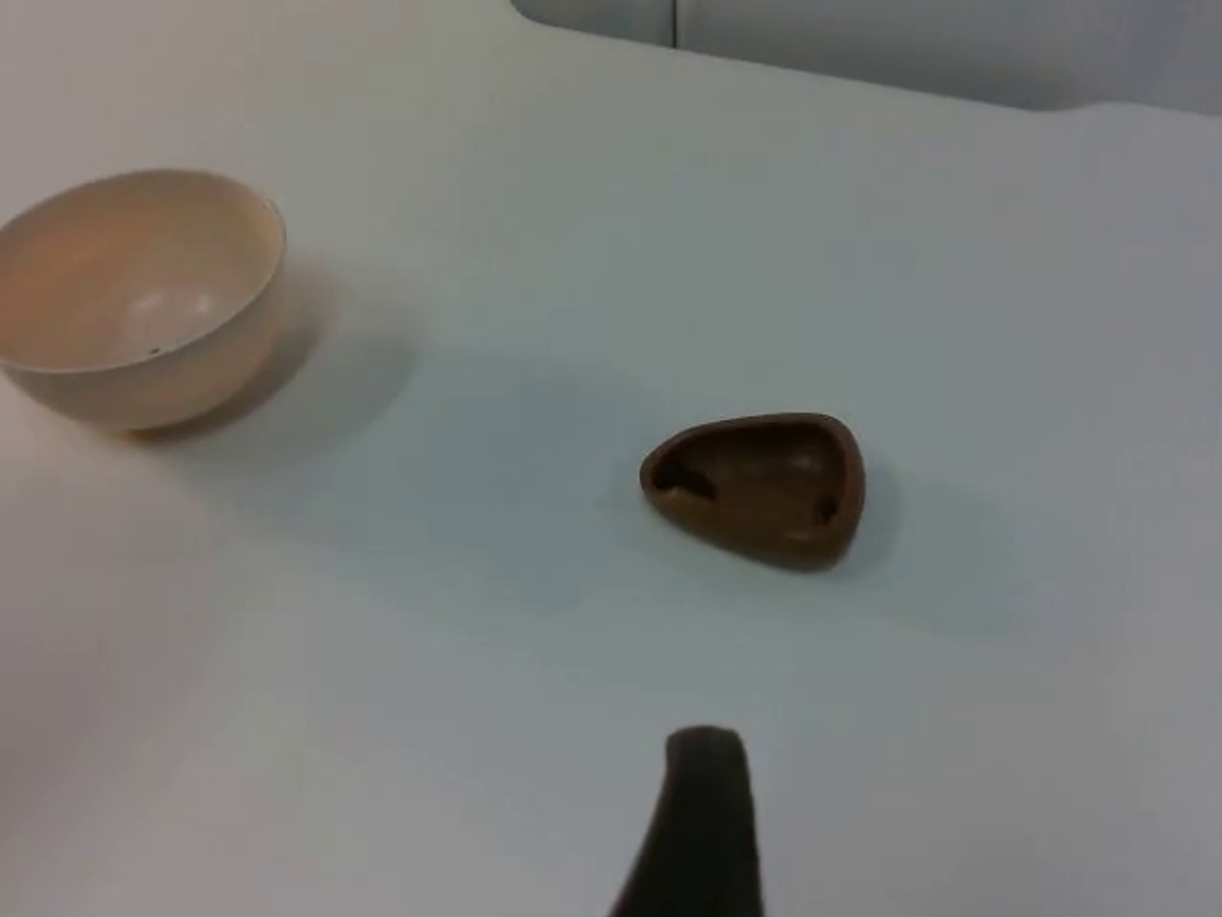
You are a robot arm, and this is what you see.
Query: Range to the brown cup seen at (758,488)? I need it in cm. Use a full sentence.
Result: The brown cup seen at (758,488) is at a depth of 50.1 cm.
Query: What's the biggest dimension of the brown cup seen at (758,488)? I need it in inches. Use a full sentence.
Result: The true length of the brown cup seen at (758,488), not its pixel size, is 3.6 in.
